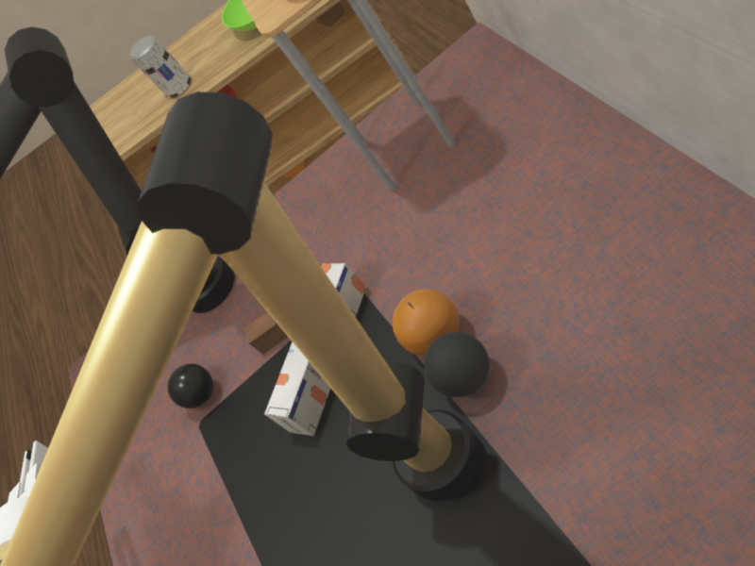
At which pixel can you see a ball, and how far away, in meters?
(456,364), 0.775 meters

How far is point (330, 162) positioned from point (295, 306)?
0.65 metres

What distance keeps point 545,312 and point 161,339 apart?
46.3 cm

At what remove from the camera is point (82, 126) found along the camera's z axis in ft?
2.91

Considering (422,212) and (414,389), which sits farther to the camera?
(422,212)

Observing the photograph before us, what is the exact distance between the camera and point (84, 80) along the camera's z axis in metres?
3.39

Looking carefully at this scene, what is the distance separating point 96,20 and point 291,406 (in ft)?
9.43

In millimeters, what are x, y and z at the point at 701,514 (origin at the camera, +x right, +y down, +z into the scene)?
(266, 190, 650)

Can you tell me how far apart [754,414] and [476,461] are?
0.819 feet

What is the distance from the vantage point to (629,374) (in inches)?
29.39

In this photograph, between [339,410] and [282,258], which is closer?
[282,258]

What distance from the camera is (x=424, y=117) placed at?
109.9 centimetres

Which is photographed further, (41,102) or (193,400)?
(193,400)

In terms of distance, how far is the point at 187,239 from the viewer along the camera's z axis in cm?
45.1

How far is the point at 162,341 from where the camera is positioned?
486 millimetres

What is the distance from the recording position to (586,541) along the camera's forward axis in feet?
2.24

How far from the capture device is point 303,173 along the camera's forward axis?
3.826 ft

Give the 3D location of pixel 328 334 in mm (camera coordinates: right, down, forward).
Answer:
(-35, 37, 563)
